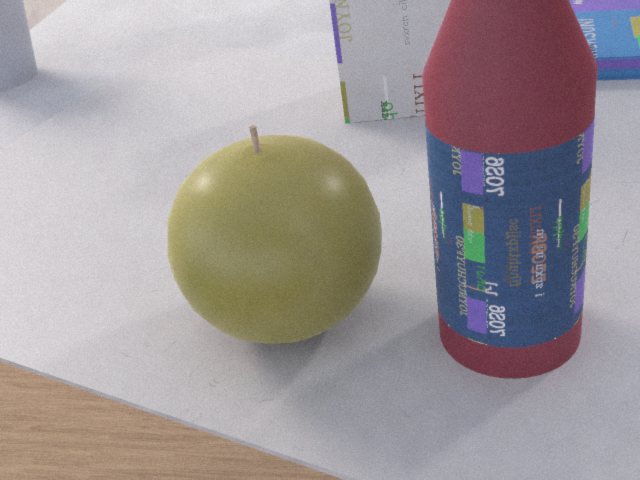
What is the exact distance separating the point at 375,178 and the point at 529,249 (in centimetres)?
17.0

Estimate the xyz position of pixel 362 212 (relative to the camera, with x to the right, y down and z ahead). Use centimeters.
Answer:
(1.5, -1.0, 29.4)

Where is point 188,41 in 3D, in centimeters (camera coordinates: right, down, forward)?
(-10.4, -15.7, 64.1)

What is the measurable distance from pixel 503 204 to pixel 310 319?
8.3cm

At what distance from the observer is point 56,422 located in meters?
1.531

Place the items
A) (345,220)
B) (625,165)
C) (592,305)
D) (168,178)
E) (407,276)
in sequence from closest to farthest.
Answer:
(345,220)
(592,305)
(407,276)
(625,165)
(168,178)

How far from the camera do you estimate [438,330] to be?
31.8 centimetres

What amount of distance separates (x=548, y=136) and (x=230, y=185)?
11.0 cm

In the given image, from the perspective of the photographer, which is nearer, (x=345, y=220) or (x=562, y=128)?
(x=562, y=128)

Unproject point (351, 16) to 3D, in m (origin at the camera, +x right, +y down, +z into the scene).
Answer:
(0.017, -0.121, 0.441)

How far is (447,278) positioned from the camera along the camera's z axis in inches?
11.17

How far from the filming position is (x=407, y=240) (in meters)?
0.371

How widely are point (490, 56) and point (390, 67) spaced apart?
23.0cm

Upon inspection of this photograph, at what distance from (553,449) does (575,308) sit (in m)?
0.051

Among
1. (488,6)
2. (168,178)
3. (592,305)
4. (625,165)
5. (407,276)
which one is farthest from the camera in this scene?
(168,178)

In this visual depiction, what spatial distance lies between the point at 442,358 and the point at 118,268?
165mm

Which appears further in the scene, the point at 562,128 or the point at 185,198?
the point at 185,198

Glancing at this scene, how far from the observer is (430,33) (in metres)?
0.444

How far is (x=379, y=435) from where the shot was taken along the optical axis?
27.8cm

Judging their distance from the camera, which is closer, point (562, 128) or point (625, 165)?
point (562, 128)

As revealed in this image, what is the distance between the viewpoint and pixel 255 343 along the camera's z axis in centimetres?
32.6

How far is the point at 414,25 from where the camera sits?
0.441 meters

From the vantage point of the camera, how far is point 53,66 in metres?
0.635
